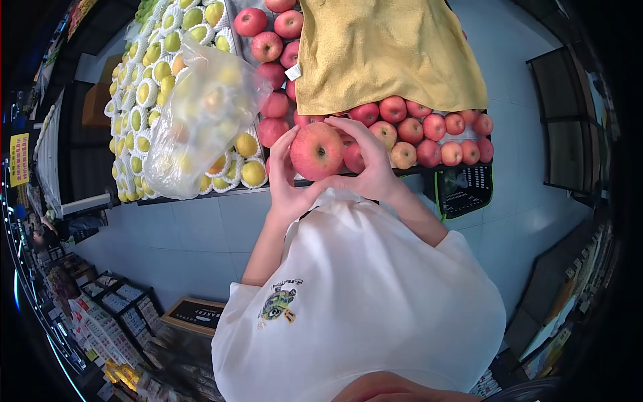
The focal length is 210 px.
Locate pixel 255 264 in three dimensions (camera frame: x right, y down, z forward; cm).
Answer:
(-11.5, 15.4, 39.1)

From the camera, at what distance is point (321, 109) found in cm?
49.7

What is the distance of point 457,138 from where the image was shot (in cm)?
53.1

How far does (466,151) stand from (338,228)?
471 millimetres

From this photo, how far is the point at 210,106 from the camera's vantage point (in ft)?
1.460

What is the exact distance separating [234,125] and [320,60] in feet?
0.840

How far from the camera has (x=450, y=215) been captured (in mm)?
1063

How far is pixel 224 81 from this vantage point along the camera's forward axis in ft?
1.376

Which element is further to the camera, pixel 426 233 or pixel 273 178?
pixel 426 233

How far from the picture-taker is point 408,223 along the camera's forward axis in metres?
0.365

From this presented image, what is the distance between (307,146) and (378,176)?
11.1 cm

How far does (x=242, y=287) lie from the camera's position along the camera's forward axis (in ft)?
1.188

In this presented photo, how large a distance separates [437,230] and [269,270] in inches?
13.64

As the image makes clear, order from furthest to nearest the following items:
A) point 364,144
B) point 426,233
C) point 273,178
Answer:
point 426,233 > point 273,178 > point 364,144

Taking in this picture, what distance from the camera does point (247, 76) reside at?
421mm

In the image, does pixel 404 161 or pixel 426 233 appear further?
pixel 404 161

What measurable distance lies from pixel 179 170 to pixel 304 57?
0.374 m

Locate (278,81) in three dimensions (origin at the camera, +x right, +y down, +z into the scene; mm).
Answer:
(-79, -261, 450)

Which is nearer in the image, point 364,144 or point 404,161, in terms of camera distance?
point 364,144

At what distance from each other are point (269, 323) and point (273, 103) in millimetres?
461

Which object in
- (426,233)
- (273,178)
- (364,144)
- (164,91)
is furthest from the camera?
(164,91)

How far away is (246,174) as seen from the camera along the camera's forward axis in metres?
0.553

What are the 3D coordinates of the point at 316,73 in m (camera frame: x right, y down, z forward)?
(0.013, -0.278, 0.440)
